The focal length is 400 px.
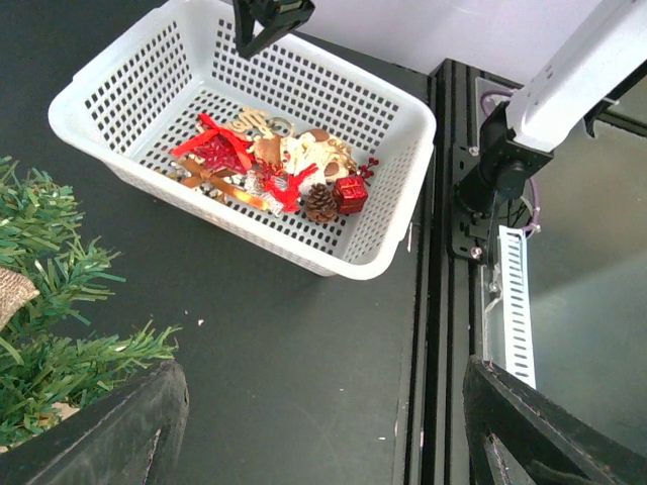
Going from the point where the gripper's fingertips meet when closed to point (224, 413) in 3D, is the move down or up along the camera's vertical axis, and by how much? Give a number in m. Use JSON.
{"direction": "down", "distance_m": 0.128}

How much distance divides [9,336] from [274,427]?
10.08 inches

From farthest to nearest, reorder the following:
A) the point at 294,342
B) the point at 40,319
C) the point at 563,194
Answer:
the point at 563,194 → the point at 294,342 → the point at 40,319

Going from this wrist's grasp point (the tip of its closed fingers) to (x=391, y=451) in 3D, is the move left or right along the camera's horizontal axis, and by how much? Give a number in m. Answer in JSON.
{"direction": "right", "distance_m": 0.066}

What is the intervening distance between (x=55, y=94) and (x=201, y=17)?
0.668 feet

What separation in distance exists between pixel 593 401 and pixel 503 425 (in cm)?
52.3

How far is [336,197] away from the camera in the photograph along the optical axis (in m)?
0.489

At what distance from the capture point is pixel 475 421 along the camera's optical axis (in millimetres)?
94

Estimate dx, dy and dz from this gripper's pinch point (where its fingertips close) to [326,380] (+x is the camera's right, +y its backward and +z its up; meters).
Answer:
(0.000, -0.319, -0.109)

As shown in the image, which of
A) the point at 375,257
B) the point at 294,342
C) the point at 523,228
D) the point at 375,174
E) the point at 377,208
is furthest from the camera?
the point at 523,228

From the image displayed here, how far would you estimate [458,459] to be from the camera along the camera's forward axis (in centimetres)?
41.2

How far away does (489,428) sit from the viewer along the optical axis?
0.087 metres

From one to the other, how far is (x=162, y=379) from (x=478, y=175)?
50.2cm

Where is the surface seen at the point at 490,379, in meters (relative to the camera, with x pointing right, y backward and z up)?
(0.035, -0.085, -0.029)

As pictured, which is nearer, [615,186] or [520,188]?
[520,188]

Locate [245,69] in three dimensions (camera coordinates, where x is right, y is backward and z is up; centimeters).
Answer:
(-10.6, -51.9, 23.0)

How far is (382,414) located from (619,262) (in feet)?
1.506

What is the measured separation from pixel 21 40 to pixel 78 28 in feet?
0.229

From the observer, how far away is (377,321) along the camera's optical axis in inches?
18.06

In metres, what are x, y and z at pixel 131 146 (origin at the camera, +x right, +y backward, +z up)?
(-0.226, -0.459, 0.115)

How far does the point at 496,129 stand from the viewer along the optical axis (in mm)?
458

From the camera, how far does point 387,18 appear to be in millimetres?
682

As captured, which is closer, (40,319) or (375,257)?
(40,319)

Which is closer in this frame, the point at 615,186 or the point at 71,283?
the point at 71,283

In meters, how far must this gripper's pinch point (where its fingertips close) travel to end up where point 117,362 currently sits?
0.195

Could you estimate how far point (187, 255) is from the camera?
1.429 ft

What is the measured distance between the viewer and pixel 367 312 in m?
0.460
